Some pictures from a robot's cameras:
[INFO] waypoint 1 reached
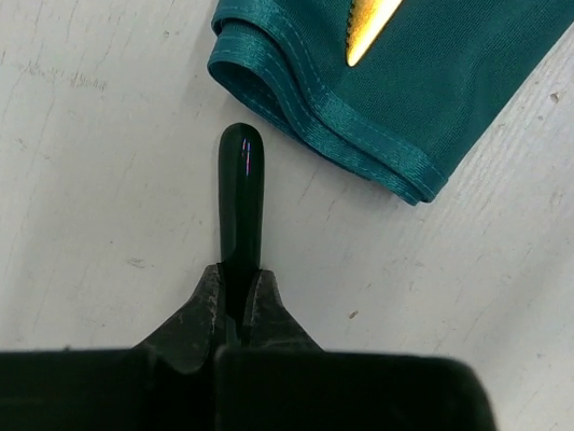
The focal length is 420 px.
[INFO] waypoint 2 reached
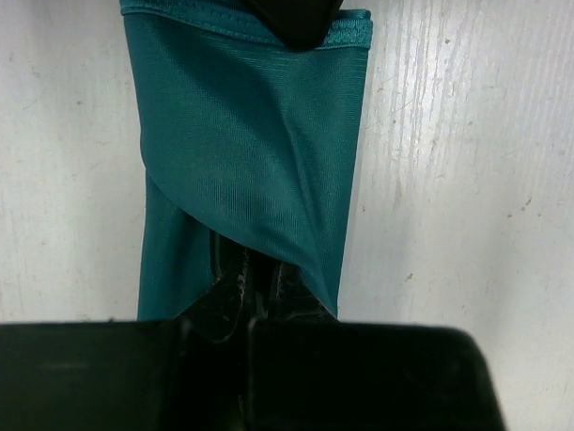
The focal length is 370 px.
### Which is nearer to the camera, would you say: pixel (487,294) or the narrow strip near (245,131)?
The narrow strip near (245,131)

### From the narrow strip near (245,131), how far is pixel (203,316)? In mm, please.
71 mm

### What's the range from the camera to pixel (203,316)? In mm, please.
81 mm

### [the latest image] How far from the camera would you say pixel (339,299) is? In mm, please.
167 mm

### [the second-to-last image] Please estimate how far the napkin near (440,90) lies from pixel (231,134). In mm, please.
64 mm

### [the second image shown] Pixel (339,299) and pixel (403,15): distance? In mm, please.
119 mm

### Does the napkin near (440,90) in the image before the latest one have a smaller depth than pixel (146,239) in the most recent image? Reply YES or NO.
YES

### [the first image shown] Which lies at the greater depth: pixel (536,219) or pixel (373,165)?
Pixel (536,219)

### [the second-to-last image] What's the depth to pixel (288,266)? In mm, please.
150 mm

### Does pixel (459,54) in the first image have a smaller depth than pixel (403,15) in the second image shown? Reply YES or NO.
YES

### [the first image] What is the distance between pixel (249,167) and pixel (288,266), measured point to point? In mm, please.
38 mm

